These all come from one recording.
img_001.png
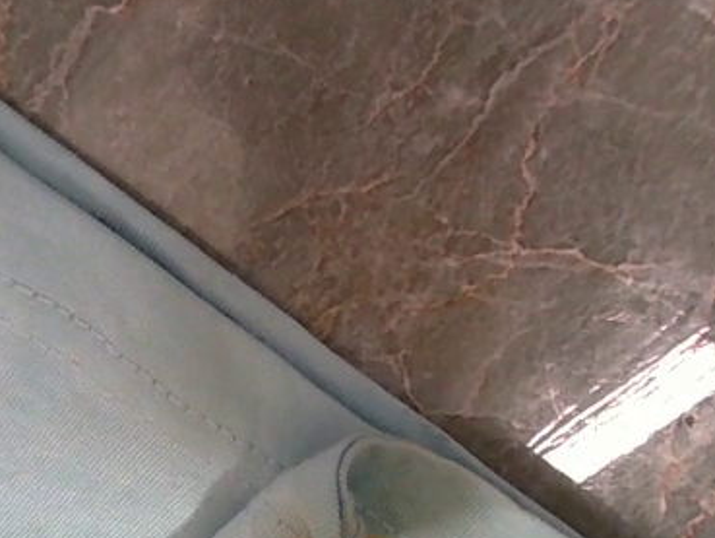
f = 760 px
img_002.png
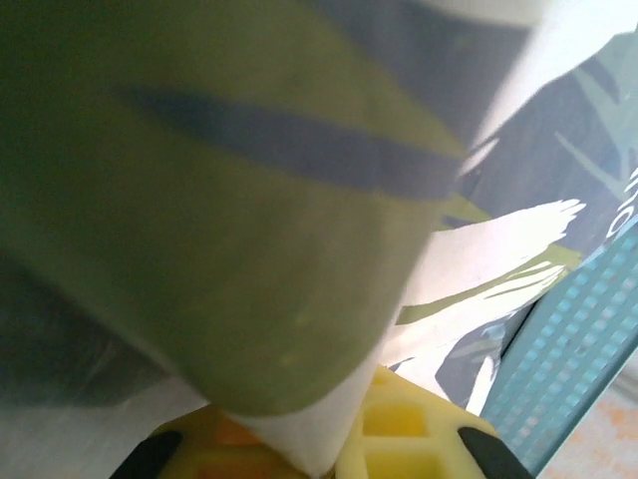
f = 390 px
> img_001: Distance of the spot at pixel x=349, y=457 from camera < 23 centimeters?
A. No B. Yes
B.
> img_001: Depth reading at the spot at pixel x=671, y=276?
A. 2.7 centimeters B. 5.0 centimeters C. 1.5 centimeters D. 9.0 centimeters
D.
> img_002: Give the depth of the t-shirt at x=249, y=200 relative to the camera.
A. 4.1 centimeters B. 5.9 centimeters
B.
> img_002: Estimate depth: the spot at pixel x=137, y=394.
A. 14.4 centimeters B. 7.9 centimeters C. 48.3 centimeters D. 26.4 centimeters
B.
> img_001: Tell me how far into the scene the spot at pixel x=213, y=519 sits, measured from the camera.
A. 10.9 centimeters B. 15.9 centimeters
A.
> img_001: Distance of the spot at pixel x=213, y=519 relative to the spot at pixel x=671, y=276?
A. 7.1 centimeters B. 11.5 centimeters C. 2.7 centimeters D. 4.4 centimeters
A.
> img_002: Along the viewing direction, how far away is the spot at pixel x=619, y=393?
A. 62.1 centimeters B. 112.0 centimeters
A.
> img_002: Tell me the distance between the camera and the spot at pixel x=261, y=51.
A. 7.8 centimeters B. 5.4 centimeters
B.
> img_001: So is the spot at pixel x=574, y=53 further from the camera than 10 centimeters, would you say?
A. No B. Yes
A.
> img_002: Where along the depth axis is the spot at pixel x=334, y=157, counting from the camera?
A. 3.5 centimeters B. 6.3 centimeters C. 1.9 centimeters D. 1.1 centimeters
B.
